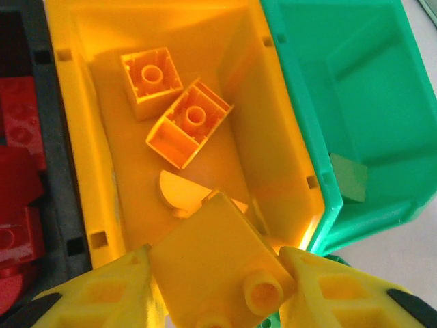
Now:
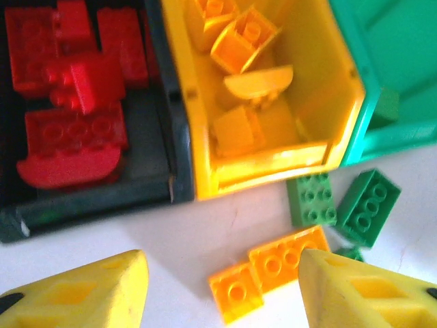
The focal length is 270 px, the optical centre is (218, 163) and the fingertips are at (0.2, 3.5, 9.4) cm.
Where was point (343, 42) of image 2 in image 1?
[302, 139]
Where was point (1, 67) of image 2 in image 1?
out of view
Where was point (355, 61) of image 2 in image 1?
[314, 168]
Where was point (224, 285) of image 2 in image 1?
out of view
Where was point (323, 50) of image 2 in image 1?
[280, 143]
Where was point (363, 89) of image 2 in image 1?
[322, 201]
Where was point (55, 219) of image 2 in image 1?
out of view
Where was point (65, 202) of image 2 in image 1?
out of view
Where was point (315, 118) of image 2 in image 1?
[272, 210]
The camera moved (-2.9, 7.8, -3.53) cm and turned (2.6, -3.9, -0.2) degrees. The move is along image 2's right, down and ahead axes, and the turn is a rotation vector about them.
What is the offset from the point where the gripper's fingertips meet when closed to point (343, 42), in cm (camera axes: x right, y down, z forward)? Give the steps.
In image 1: (302, 139)
Lens distortion: small
Without the rotation = (302, 139) rotated by (-2.6, 3.9, 0.2) degrees = (322, 151)
Disparity in y = 151 - 42 = 109 px
Pixels from centre = 151 - 163 = -12 px
Depth = (focal length × move down - pixels from centre × move ahead) / disparity = (270 × 7.8 - (-12) × (-3.53)) / 109 = (2106 - 42.36) / 109 = 2063.64 / 109 = 18.9 cm
Right of the camera ≈ 8.9 cm
Down from the camera ≈ -8.7 cm
From the fingertips = (right, down, depth) - fingertips = (8.9, -8.7, 18.9) - (0.2, 3.5, 9.4) = (8.7, -12.2, 9.5) cm
Between the fingers? no
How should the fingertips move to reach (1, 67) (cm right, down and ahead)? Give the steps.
In image 1: out of view, so can't triangulate
Depth ≈ 18.1 cm
Right of the camera ≈ -14.8 cm
Down from the camera ≈ -6.5 cm
From the fingertips = (right, down, depth) - fingertips = (-14.8, -6.5, 18.1) - (0.2, 3.5, 9.4) = (-15.0, -10.0, 8.7) cm
Between the fingers? no
